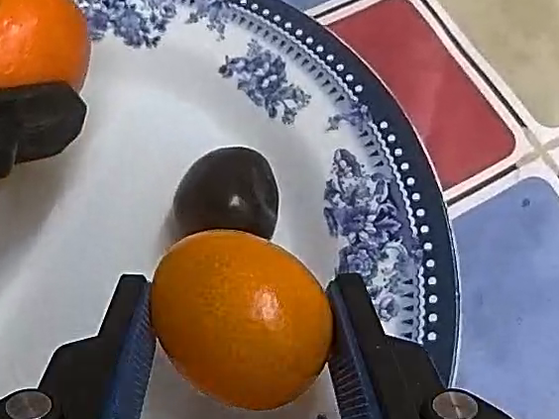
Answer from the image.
Jaw opening for the small orange seen at (243, 319)? approximately 34 mm
How far does the camera sit from the small orange seen at (243, 319)? approximately 98 mm
